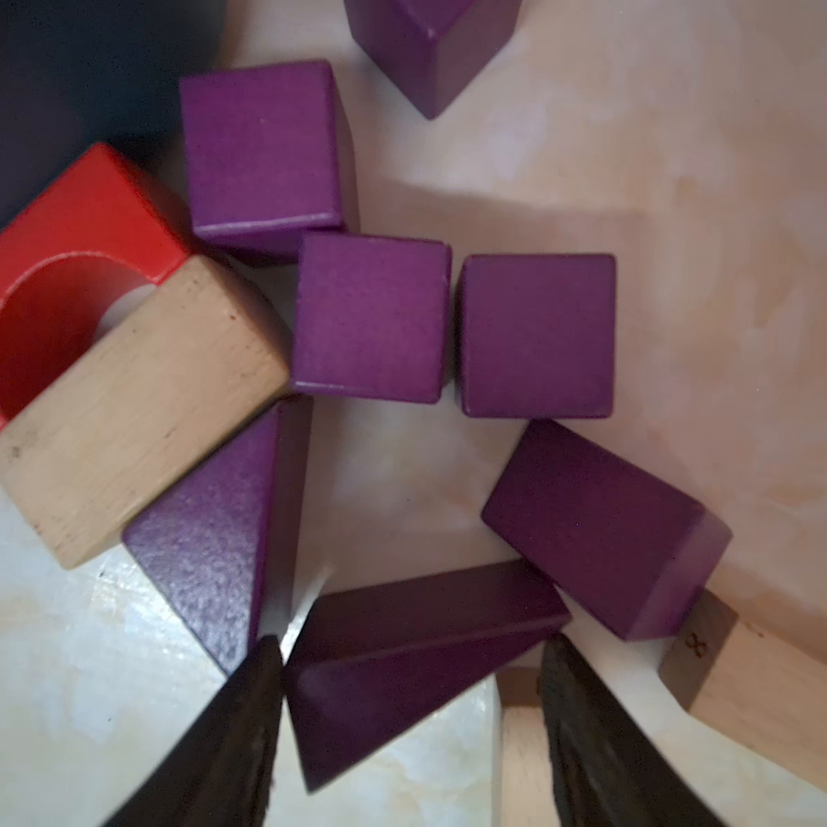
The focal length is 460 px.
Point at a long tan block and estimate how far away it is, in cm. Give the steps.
Location: (180, 374)
Edge pixels: (89, 350), (192, 465)
Span in the image = √((192 - 89)² + (465 - 350)²) = 154 px
Real span ≈ 2.9 cm
Distance from the camera = focal length · real span / span in the image = 460 · 2.9 / 154 = 8.7 cm
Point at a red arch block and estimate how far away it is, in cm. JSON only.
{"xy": [98, 239], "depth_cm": 9.1}
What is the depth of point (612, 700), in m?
0.077
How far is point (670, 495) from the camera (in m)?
0.093
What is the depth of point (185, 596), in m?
0.092
